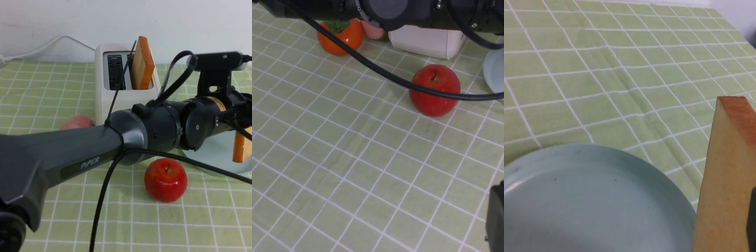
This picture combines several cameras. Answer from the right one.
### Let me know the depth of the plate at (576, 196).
285 millimeters

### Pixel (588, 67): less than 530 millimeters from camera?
Yep

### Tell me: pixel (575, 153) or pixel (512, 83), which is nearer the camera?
Pixel (575, 153)

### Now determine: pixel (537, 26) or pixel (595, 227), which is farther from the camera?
Pixel (537, 26)

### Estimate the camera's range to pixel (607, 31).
475 millimeters

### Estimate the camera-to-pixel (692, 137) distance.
374 millimeters

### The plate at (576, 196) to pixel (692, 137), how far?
158 millimeters

